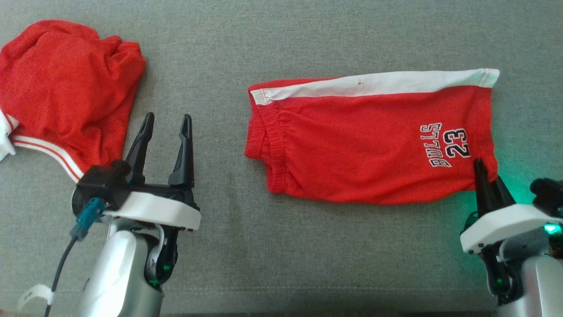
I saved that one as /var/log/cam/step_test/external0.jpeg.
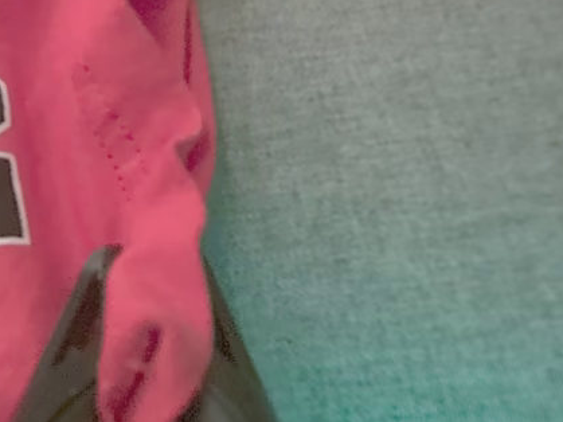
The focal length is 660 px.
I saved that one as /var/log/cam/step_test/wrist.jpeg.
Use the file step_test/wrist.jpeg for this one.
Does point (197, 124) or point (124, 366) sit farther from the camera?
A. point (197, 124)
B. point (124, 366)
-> A.
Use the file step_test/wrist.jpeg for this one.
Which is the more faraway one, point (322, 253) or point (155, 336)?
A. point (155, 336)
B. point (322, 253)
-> B.
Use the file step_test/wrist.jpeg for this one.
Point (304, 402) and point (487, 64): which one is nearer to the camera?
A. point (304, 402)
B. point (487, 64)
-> A.
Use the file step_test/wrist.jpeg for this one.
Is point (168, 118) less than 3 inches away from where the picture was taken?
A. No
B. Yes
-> A.
